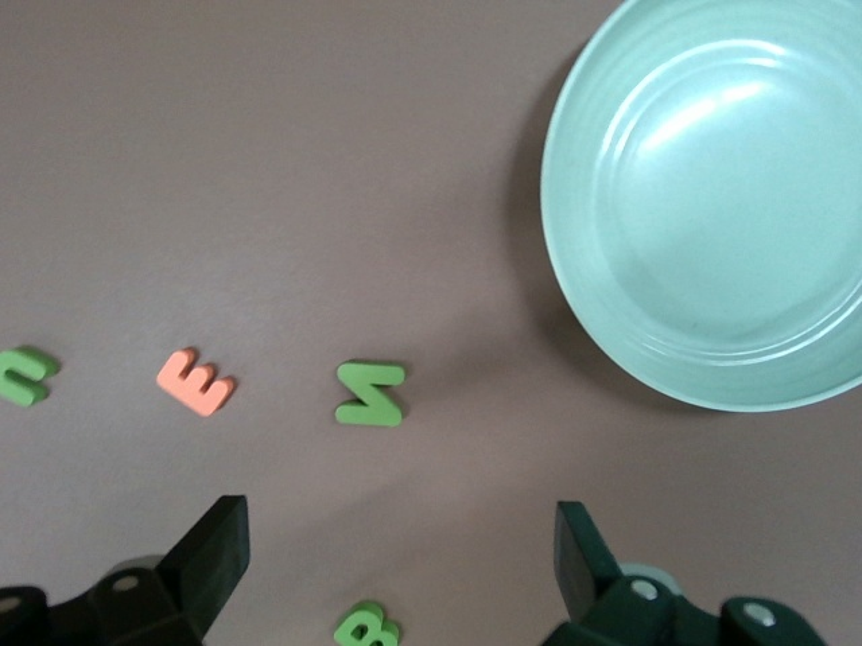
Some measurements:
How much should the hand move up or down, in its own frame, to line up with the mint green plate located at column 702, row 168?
Move the gripper 13.0 cm up.
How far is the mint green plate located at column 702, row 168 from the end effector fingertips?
About 20.9 cm straight-line.
